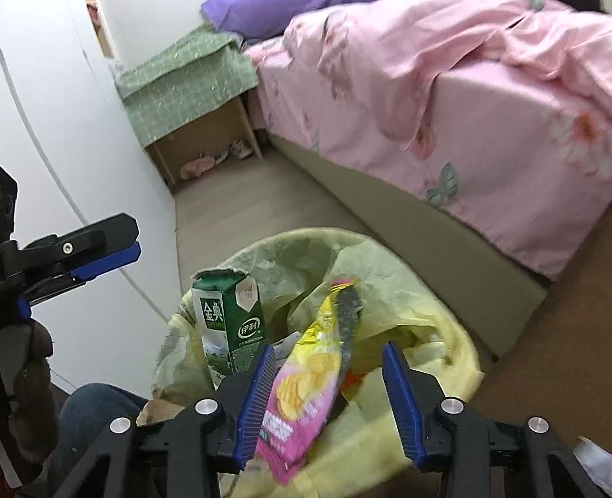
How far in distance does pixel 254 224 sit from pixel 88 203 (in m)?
0.705

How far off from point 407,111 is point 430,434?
47.9 cm

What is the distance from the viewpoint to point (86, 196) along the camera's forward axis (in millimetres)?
591

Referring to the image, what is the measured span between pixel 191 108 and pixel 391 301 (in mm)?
1552

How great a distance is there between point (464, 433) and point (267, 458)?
0.399ft

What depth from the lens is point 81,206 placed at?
0.546 metres

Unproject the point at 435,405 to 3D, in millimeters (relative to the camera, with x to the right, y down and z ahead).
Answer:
(38, 45, 73)

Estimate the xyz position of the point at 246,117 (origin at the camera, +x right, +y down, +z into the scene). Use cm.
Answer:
(-34.7, -75.1, 157.0)

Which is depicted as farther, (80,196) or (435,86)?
(80,196)

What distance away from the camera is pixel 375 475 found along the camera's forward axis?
0.353 ft

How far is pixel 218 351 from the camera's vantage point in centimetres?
22.3

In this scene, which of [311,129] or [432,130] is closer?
[432,130]

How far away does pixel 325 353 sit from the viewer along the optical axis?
0.589 ft

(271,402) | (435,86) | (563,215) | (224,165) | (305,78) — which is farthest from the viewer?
(224,165)

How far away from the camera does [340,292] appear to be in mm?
186

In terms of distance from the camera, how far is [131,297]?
64.1cm

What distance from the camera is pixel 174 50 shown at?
1.334 meters

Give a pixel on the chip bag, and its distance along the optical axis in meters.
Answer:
[307, 385], 0.166 meters
